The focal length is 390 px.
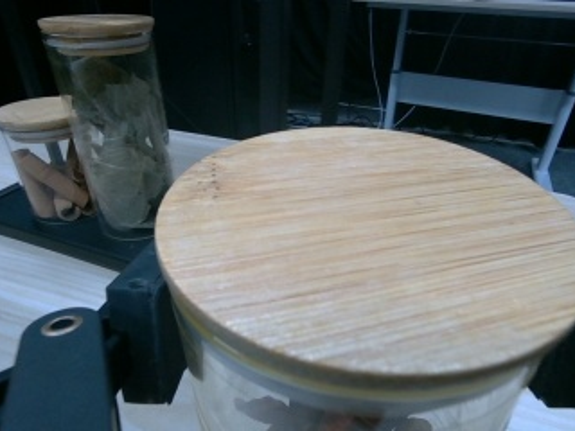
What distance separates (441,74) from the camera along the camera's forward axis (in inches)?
72.58

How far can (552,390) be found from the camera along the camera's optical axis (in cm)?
8.0

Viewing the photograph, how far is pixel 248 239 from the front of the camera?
73 mm

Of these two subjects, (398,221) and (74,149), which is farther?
(74,149)

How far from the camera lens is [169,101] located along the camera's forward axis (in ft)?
5.783

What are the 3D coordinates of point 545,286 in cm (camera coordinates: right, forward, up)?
(4.3, 6.3, -1.2)

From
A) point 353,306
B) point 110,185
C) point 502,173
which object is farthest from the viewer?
point 110,185

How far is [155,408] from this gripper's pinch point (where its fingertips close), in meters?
0.166

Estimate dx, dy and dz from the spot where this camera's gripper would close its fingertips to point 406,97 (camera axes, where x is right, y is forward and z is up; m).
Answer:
(0.562, 1.743, 0.574)

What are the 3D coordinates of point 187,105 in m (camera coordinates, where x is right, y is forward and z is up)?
(-0.445, 1.767, 0.495)

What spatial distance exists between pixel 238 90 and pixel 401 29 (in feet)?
2.501

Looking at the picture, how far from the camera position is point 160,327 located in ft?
0.260

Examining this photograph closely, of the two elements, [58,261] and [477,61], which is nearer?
[58,261]

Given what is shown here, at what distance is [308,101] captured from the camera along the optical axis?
229.5cm

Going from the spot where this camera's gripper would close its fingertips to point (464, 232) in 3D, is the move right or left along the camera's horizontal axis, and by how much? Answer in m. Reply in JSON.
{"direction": "right", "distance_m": 0.021}

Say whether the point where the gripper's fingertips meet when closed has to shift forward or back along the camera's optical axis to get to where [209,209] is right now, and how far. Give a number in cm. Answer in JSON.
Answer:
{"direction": "back", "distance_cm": 3.1}

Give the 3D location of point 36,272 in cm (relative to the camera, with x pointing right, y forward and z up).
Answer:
(-19.3, 30.8, -4.4)

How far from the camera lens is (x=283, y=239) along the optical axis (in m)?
0.073

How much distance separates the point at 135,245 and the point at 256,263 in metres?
0.267

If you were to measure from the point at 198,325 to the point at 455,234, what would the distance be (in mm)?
50

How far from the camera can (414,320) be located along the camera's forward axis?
57mm

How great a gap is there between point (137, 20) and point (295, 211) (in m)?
0.228

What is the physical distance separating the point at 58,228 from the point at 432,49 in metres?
1.875

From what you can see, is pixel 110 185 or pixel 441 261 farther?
pixel 110 185

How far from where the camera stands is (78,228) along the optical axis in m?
0.326

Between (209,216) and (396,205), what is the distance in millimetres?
39

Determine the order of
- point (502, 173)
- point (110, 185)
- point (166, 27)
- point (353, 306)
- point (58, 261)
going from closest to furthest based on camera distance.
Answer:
point (353, 306)
point (502, 173)
point (110, 185)
point (58, 261)
point (166, 27)
